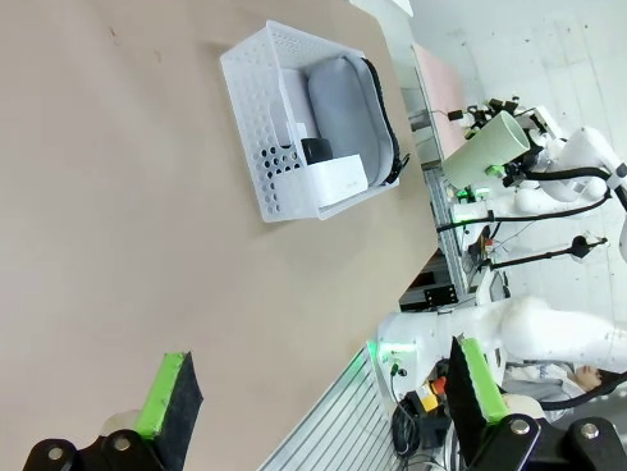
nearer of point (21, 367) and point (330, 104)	point (21, 367)
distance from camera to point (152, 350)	342 mm
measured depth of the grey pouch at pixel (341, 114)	629 mm
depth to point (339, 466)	829 mm
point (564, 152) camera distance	822 mm
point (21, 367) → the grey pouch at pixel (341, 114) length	512 mm
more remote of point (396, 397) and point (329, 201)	point (396, 397)
